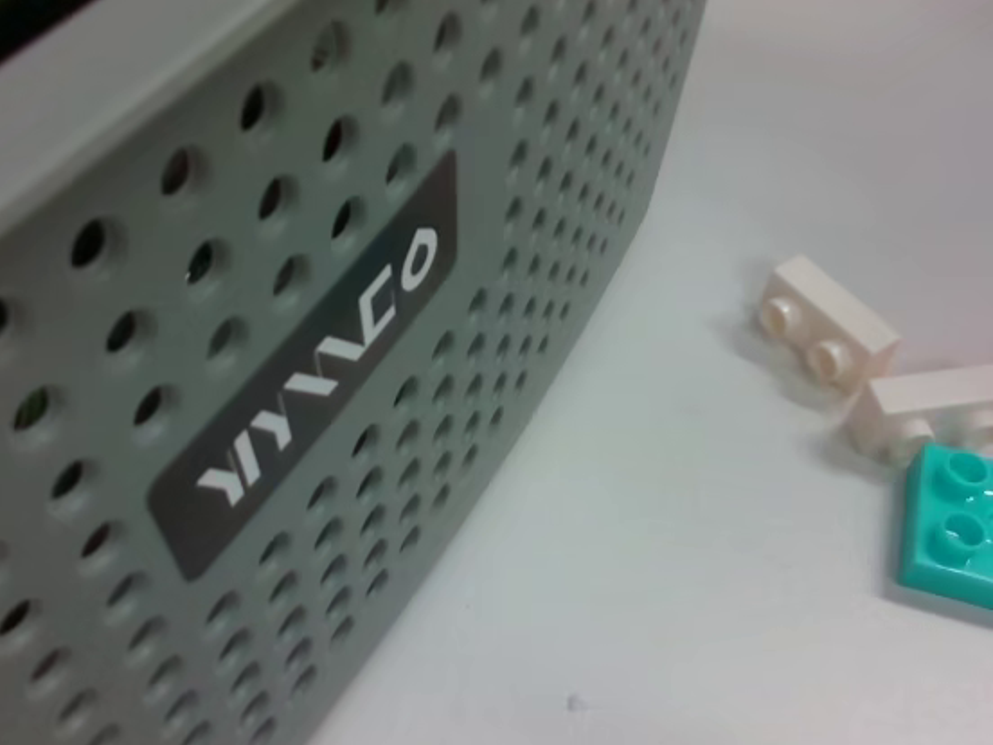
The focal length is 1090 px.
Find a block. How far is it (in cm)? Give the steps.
Pixel: (846, 344)
Edge pixels: (772, 277), (878, 375)
Size in the image = sqrt((878 - 772)^2 + (375 - 277)^2) = 144 px
Real size ≈ 3.3 cm
Depth = focal length * real size / size in the image = 1090 * 3.3 / 144 = 25.0 cm
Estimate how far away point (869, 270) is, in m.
0.278
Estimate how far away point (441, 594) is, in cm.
22.5
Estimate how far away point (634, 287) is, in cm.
27.5
